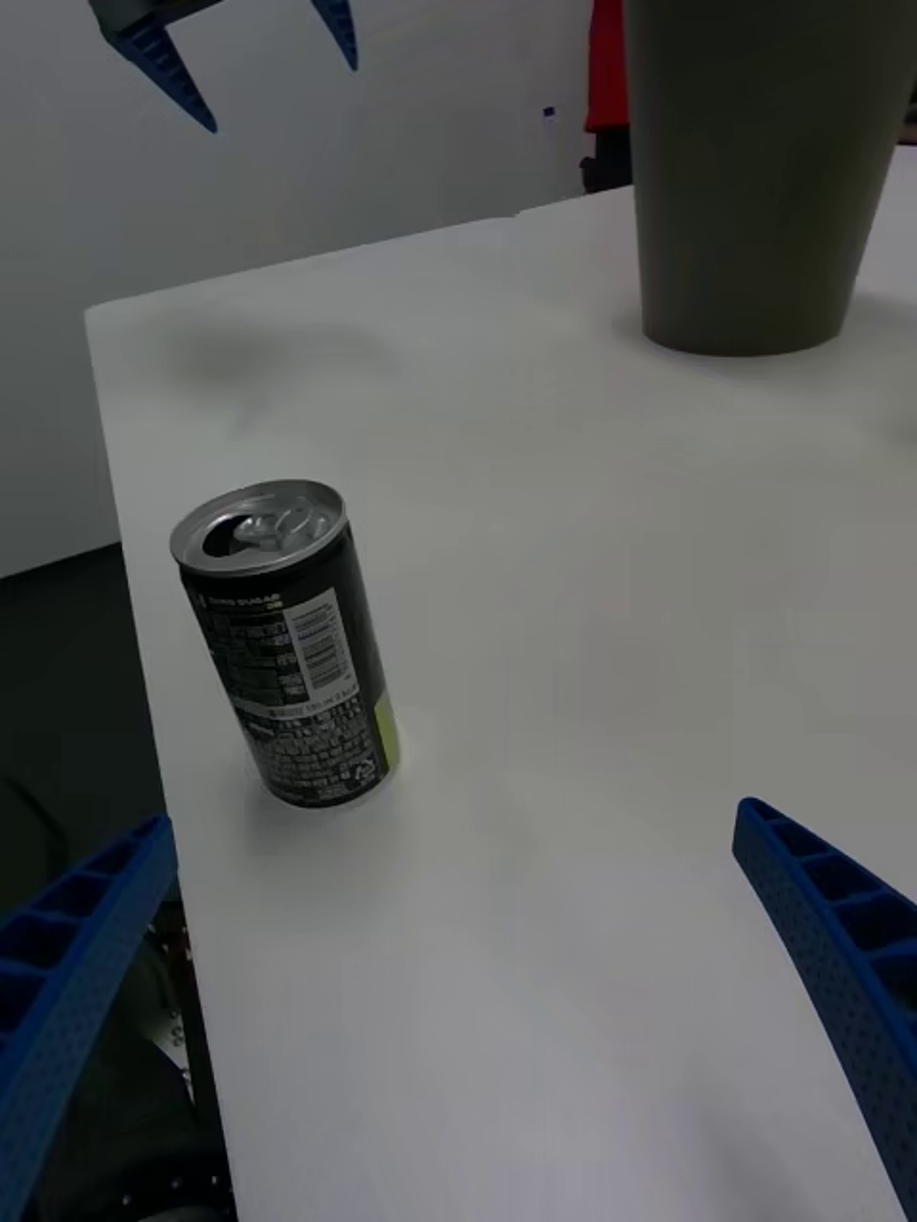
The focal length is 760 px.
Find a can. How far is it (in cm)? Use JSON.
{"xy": [289, 640], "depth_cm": 21.4}
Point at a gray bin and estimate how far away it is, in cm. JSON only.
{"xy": [765, 172], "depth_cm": 47.5}
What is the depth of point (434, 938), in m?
0.216
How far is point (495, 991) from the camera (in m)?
0.202
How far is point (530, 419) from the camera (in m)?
0.506
